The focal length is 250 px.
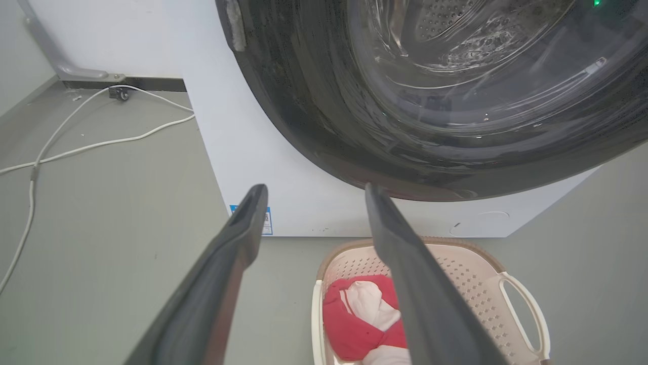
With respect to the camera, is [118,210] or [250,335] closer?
[250,335]

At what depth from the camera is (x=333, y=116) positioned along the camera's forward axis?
269mm

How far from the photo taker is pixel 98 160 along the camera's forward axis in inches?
26.95

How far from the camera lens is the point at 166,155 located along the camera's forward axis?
71.3 cm

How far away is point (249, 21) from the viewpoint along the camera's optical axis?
7.56 inches

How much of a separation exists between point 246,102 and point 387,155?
180 mm

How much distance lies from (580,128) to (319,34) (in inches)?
12.94

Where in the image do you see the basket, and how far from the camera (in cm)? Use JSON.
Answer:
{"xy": [470, 274], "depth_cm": 43.3}

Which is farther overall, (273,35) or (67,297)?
(67,297)

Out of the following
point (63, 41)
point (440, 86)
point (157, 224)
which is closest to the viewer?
point (440, 86)

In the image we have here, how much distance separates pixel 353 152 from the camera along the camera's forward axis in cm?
30.3

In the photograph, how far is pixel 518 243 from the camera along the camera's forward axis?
59.0 centimetres

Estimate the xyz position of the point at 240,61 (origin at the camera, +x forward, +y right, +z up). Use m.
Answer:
(0.215, -0.073, 0.098)

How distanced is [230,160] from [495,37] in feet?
1.215

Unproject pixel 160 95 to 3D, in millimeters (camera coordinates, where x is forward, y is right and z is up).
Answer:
(908, -608, 292)

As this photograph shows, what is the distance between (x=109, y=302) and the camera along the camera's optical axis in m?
0.452

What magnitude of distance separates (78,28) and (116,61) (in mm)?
132

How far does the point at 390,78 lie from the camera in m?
0.284
